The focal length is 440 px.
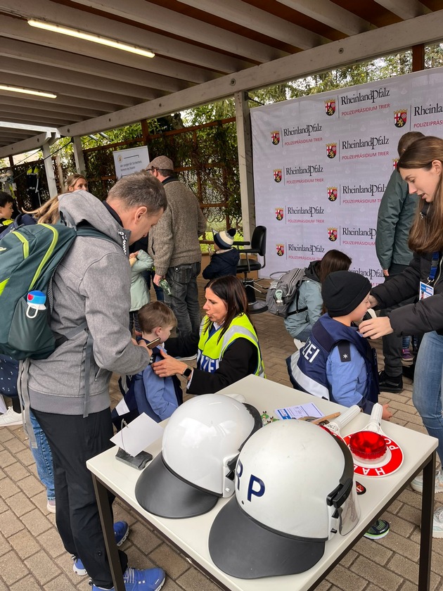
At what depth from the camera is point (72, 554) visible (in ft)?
6.57

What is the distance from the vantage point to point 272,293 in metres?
3.12

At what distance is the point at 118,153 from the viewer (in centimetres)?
884

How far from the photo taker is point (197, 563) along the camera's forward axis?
1.05 m

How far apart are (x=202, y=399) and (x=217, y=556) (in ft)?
1.18

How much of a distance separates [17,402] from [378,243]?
9.34ft

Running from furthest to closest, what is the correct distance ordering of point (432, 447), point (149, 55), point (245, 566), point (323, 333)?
point (149, 55) → point (323, 333) → point (432, 447) → point (245, 566)

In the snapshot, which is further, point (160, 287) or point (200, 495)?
point (160, 287)

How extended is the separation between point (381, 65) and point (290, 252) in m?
2.58

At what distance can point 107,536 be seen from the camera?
5.05 ft

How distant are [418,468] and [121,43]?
5231 mm

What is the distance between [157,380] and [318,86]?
5.21 metres

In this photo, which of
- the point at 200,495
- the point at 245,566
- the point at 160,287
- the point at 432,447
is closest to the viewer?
the point at 245,566

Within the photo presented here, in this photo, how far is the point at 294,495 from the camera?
904 mm

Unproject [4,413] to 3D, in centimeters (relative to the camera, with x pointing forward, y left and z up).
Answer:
(351, 174, -95)

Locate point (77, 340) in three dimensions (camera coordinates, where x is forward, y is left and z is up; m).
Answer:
(1.49, 0.49, -0.15)

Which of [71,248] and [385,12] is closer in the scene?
[71,248]

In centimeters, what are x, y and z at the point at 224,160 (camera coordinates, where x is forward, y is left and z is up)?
(732, -5, 225)

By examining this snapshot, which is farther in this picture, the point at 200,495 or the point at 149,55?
the point at 149,55

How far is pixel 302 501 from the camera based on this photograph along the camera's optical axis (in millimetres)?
909

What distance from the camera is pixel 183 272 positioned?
14.1 ft

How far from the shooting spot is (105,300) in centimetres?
141

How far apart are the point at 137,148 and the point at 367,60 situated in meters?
4.70
